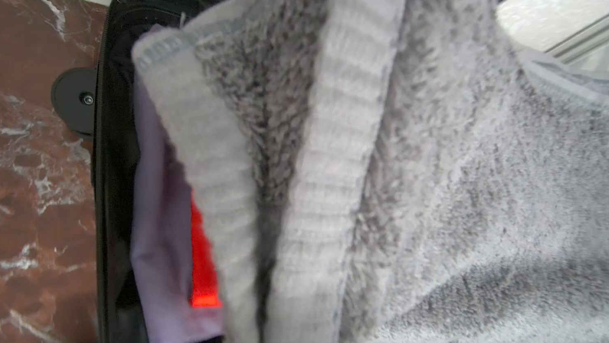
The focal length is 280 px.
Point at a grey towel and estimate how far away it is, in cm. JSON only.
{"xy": [481, 292], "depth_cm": 12.6}
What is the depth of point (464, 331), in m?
0.126
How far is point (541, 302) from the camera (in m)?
0.141
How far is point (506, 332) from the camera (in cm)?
13.7
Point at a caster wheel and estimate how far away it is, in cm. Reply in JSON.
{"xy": [75, 84], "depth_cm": 26.1}
